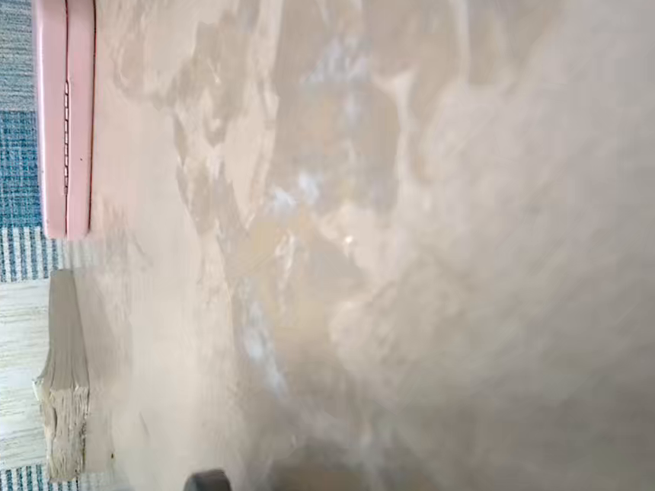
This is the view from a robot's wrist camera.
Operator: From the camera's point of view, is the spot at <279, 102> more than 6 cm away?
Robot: yes
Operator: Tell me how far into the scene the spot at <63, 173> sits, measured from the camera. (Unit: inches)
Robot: 12.1 in
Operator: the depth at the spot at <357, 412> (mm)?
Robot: 86 mm
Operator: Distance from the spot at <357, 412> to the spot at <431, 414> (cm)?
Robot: 1.7 cm
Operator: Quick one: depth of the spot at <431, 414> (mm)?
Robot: 72 mm
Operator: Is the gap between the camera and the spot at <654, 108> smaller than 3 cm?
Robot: no
